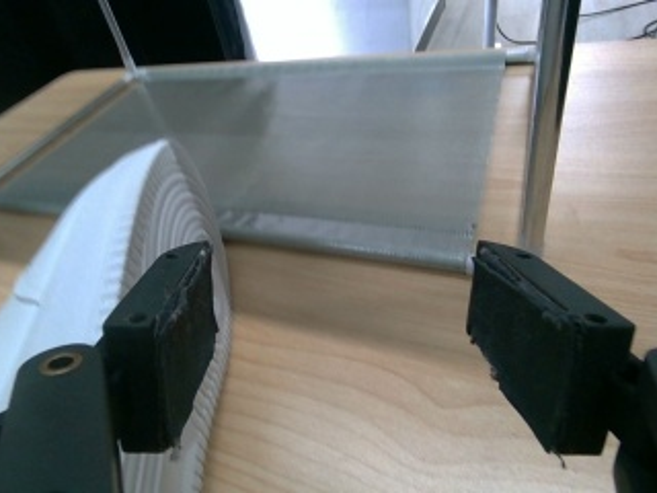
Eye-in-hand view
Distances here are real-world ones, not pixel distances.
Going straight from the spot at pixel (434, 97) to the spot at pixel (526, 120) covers 8.1 cm.
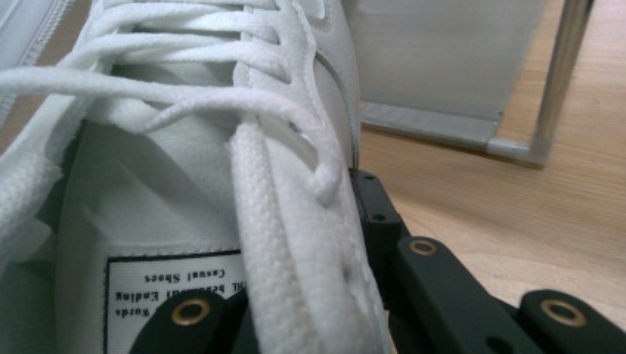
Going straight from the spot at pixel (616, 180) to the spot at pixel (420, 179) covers 11.0 cm.
